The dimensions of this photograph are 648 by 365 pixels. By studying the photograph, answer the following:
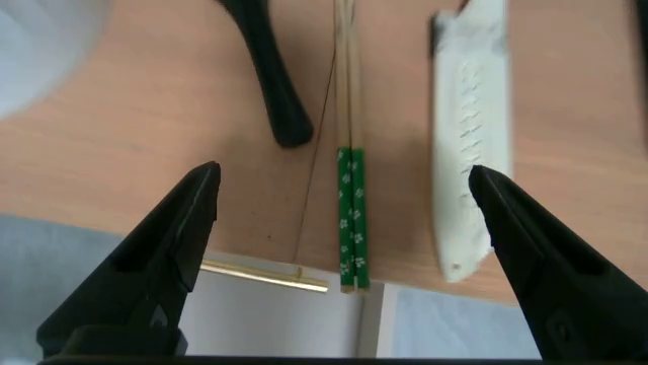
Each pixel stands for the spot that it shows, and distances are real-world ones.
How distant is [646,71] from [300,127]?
0.255 meters

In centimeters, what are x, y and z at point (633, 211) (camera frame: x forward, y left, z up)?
(21.5, -20.3, -1.9)

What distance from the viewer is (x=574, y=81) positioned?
0.236m

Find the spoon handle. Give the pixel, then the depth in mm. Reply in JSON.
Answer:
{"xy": [271, 76], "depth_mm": 197}

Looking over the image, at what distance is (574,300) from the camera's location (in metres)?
0.072

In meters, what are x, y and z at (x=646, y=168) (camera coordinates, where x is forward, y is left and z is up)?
(0.226, -0.223, 0.009)

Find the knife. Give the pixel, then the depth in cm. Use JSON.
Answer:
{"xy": [471, 142], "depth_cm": 20.1}

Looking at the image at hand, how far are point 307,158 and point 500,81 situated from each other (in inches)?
5.21

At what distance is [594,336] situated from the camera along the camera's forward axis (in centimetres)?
6.7

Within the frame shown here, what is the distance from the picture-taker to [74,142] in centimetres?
19.8

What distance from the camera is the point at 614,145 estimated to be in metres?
0.229

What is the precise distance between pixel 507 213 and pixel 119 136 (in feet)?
0.689

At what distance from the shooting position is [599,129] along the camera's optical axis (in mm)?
231

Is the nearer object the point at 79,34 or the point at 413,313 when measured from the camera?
the point at 79,34

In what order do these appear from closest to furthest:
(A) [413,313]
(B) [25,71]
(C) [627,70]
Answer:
(B) [25,71] < (C) [627,70] < (A) [413,313]

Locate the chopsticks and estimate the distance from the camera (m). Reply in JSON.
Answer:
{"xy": [350, 218], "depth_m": 0.188}

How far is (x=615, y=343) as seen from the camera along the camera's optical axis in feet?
0.205

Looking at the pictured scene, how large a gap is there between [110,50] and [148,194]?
0.326ft

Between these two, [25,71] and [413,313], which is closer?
[25,71]

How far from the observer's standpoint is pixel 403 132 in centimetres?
20.9
